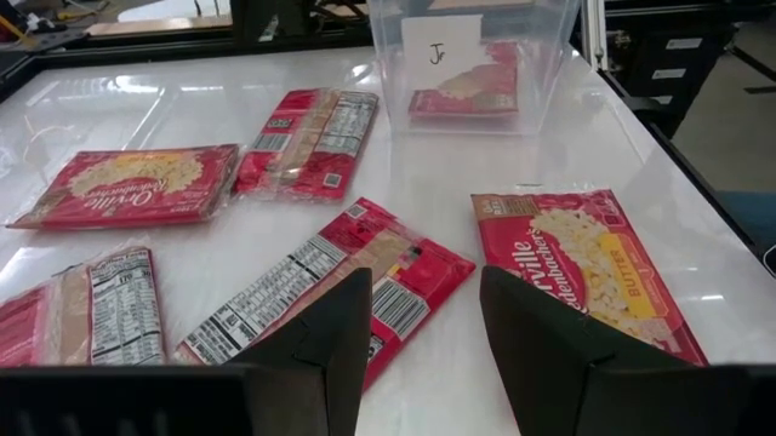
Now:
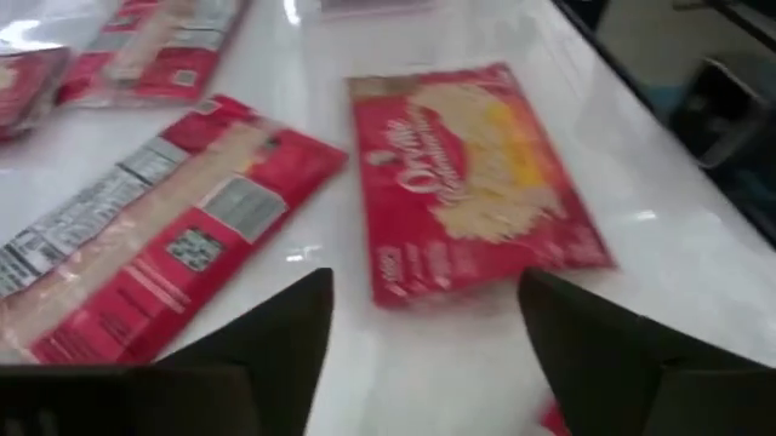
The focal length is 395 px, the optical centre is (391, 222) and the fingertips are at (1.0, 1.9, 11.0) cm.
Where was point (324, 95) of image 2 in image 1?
[446, 207]
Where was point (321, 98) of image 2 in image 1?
[445, 210]
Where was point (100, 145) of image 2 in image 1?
[268, 236]
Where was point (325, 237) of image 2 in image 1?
[459, 340]
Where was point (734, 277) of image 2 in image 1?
out of view
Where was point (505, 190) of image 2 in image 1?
[618, 316]
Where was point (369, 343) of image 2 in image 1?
out of view
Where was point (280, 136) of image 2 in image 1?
[420, 244]
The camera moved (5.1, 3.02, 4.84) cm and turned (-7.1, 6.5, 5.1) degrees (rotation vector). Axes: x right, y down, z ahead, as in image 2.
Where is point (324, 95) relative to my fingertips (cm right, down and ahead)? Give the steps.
Match in image 1: (446, 207)
Lens distortion: small
With the camera's turn undone = (446, 207) rotated by (7.1, -6.5, -5.1) degrees = (398, 155)
Disparity in x = 398 - 324 = 74 px
Pixels from centre = 398 - 391 = 7 px
Depth = (focal length * move right - pixels from centre * move ahead) / disparity = (395 * 5.1 - 7 * 4.84) / 74 = (2014.5 - 33.88) / 74 = 1980.62 / 74 = 26.8 cm
Right of the camera = (x - centre x) * depth / focal length = (324 - 391) * 26.8 / 395 = -4.5 cm
Down from the camera = (y - centre y) * depth / focal length = (95 - 222) * 26.8 / 395 = -8.6 cm
Offset = (right, down, depth) - fingertips = (-4.5, -8.6, 26.8) - (1.0, 1.9, 11.0) = (-5.5, -10.5, 15.8) cm
If I closed now, would that point be between the fingertips? no
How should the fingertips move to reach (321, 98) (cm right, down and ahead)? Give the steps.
Match in image 1: (445, 210)
Lens distortion: small
With the camera's turn undone = (445, 210) rotated by (7.1, -6.5, -5.1) degrees = (397, 158)
Disparity in x = 397 - 321 = 76 px
Pixels from centre = 397 - 391 = 6 px
Depth = (focal length * move right - pixels from centre * move ahead) / disparity = (395 * 5.1 - 6 * 4.84) / 76 = (2014.5 - 29.04) / 76 = 1985.46 / 76 = 26.1 cm
Right of the camera = (x - centre x) * depth / focal length = (321 - 391) * 26.1 / 395 = -4.6 cm
Down from the camera = (y - centre y) * depth / focal length = (98 - 222) * 26.1 / 395 = -8.2 cm
Offset = (right, down, depth) - fingertips = (-4.6, -8.2, 26.1) - (1.0, 1.9, 11.0) = (-5.6, -10.1, 15.1) cm
If I closed now, would that point be between the fingertips? no
